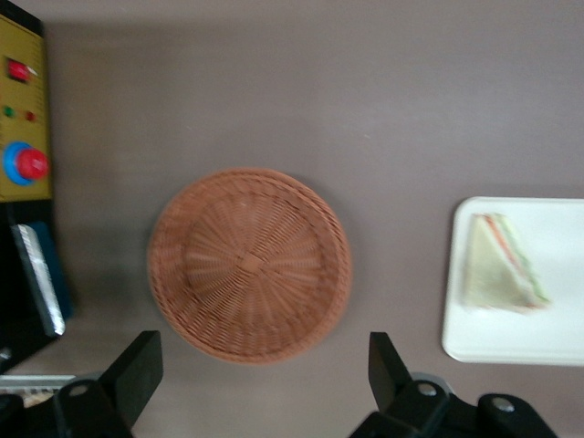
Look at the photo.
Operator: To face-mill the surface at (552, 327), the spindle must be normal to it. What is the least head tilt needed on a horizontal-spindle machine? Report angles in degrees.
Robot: ~90 deg
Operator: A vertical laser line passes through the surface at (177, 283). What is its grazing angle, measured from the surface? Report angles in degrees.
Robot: ~36 deg
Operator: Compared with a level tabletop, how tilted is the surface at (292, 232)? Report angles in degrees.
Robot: ~0 deg
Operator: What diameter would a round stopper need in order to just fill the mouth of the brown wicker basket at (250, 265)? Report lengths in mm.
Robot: ~274 mm
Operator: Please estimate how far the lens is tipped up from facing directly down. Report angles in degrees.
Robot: ~9 deg
